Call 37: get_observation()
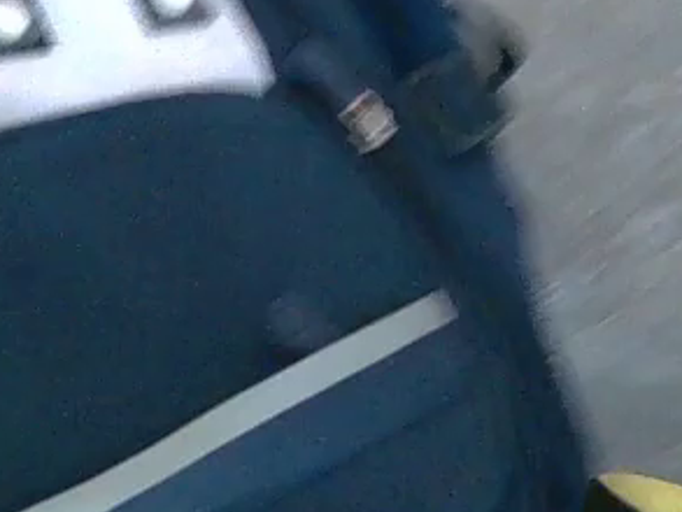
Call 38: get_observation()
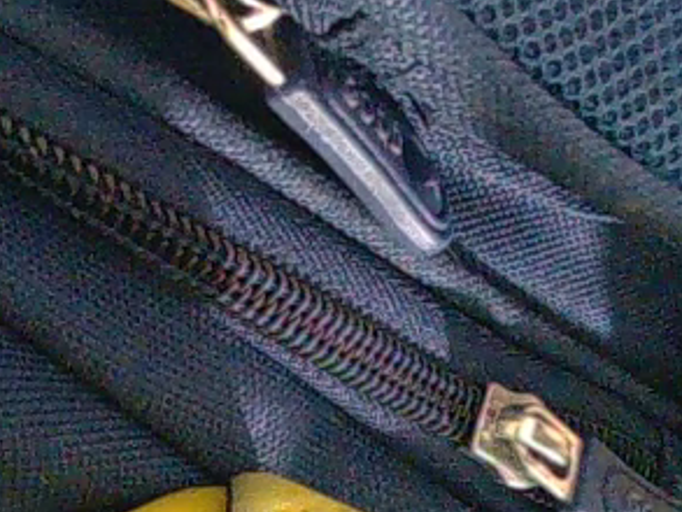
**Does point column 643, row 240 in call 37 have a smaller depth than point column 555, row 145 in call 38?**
No

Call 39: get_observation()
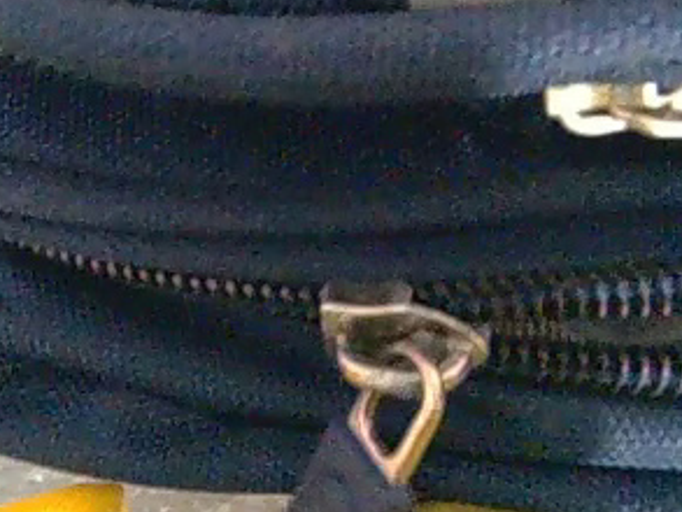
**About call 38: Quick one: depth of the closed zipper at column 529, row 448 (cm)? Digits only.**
10

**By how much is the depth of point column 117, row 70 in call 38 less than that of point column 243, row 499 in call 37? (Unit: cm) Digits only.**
14

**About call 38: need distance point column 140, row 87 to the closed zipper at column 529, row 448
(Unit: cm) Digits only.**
6

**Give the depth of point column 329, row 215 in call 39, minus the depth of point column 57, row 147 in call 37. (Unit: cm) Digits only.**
-17

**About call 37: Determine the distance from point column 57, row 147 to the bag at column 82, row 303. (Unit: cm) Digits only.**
5

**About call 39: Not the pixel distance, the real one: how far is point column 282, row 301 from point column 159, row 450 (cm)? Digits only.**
2

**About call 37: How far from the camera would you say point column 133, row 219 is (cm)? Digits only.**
24

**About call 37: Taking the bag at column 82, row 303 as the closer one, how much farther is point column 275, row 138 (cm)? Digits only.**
4

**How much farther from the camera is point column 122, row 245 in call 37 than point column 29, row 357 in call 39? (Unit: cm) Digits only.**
14

